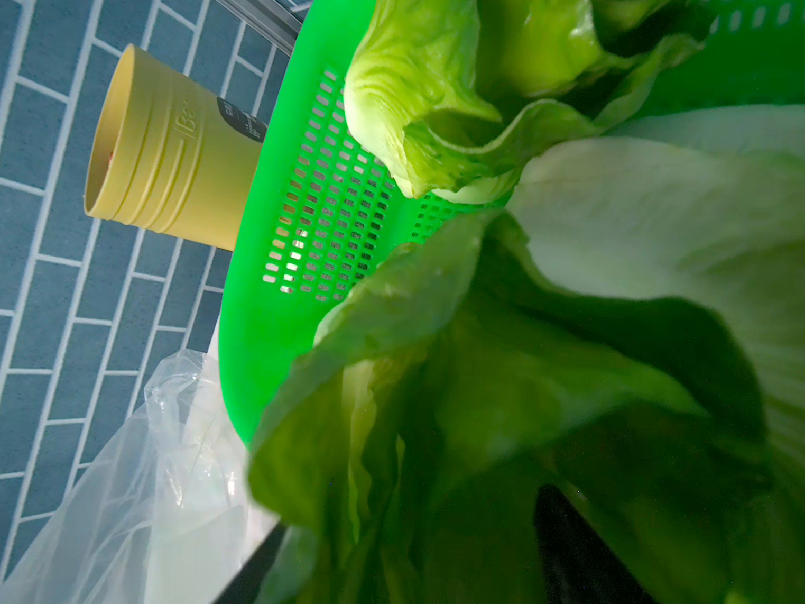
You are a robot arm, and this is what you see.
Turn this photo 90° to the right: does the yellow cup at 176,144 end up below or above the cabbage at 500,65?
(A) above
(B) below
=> A
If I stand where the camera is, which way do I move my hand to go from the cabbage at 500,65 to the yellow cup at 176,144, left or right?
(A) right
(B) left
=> B
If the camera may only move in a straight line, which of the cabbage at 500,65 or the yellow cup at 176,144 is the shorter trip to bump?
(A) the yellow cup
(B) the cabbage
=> B
